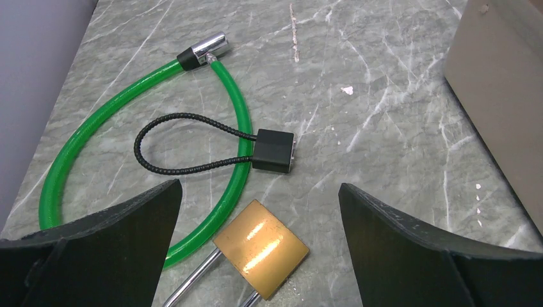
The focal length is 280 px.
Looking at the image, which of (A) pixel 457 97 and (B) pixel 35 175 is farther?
(B) pixel 35 175

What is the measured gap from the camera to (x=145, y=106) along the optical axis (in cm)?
29.4

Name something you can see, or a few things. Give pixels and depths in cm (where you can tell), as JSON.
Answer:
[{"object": "green cable lock", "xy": [96, 128]}, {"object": "black cable lock", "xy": [273, 151]}, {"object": "brass padlock", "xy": [260, 248], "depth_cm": 19.4}]

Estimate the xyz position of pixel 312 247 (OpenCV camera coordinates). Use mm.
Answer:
(31, 69, 206)

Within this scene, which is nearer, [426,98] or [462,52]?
[462,52]

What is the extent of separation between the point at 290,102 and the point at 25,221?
0.871 feet

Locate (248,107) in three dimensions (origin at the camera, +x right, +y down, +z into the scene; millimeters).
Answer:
(-22, -48, 277)

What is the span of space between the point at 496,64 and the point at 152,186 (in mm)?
283

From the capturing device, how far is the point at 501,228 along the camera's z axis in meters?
0.196

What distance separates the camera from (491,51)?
0.626 feet

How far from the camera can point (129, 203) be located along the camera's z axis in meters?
0.105

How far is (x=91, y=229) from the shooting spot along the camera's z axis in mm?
80

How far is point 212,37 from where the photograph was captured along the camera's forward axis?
0.302m

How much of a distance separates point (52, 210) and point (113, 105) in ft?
0.384

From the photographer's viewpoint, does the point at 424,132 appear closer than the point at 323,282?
No

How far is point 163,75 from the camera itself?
30.5 centimetres

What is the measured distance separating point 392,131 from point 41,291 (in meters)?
0.249

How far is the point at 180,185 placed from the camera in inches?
5.83
